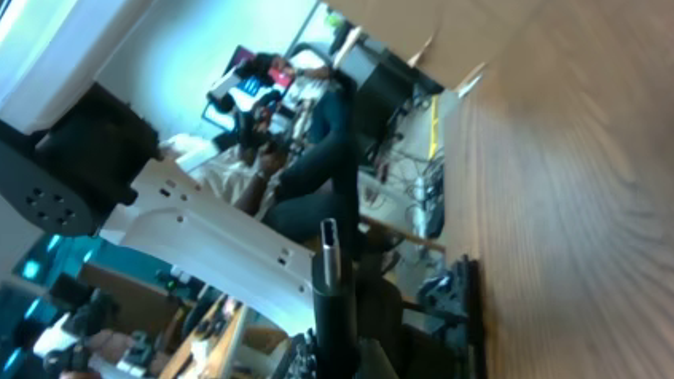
Q: Compare the depth of the spot at pixel (x=655, y=263) and the spot at pixel (x=329, y=333); which is closer to the camera?
Options: the spot at pixel (x=655, y=263) | the spot at pixel (x=329, y=333)
A: the spot at pixel (x=329, y=333)
Q: Depth to the spot at pixel (x=367, y=104), please.
Options: 351cm | 611cm
A: 351cm
Q: What's the distance to the spot at pixel (x=171, y=360) from the camera position?
Options: 504cm | 235cm
A: 235cm
